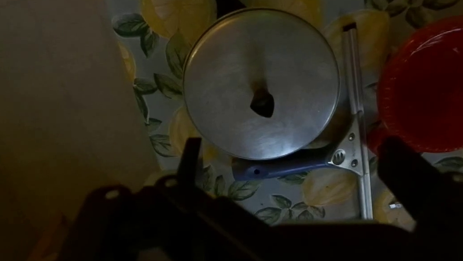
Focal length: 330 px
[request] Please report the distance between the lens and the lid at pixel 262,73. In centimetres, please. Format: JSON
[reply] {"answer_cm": 31.6}
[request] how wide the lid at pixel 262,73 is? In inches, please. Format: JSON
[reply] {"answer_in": 6.0}
